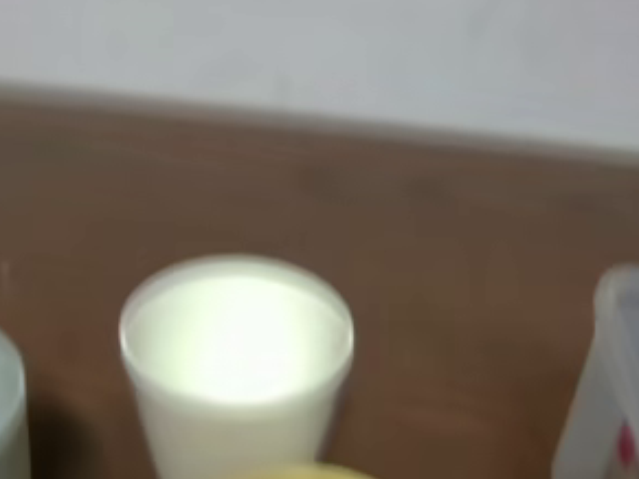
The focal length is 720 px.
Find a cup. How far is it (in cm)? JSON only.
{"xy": [233, 321], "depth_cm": 28.3}
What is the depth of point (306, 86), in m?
0.56
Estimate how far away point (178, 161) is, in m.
0.51
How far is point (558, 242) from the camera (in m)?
0.47
